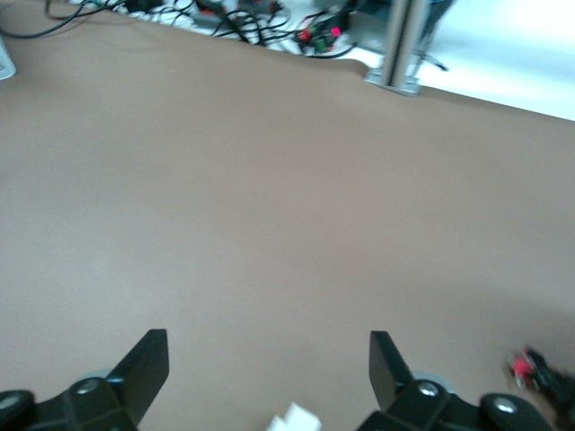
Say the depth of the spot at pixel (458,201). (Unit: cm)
42.7 cm
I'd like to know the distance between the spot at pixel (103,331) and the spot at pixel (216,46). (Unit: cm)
52.8 cm
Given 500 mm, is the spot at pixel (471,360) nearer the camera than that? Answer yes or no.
yes
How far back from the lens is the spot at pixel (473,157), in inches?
18.4 in
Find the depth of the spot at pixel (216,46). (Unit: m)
0.642 m
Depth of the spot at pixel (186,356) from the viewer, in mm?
329 mm
